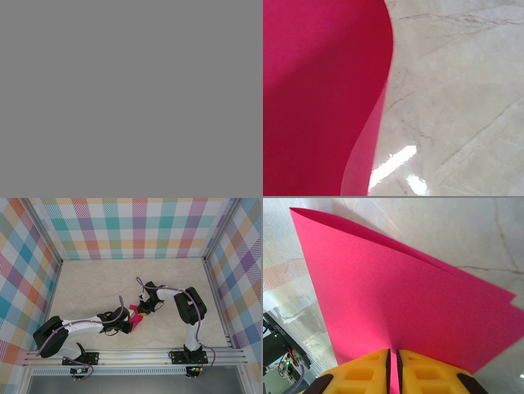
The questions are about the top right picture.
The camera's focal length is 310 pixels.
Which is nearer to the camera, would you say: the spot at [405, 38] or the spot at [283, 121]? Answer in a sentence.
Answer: Of the spot at [405, 38] and the spot at [283, 121], the one in front from the camera's view is the spot at [283, 121].
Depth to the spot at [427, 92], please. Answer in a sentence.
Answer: The z-distance from the camera to the spot at [427, 92] is 6.0 inches.
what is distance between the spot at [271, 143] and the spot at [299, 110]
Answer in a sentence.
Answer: The spot at [271, 143] and the spot at [299, 110] are 0.7 inches apart.
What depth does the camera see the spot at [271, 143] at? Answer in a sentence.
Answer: From the look of it, the spot at [271, 143] is 4.3 inches from the camera.
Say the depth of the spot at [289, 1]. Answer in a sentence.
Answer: The spot at [289, 1] is at a depth of 4.7 inches.
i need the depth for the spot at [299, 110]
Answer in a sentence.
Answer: The spot at [299, 110] has a depth from the camera of 4.6 inches.
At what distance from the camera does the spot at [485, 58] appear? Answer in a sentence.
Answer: In camera coordinates, the spot at [485, 58] has a depth of 6.8 inches.
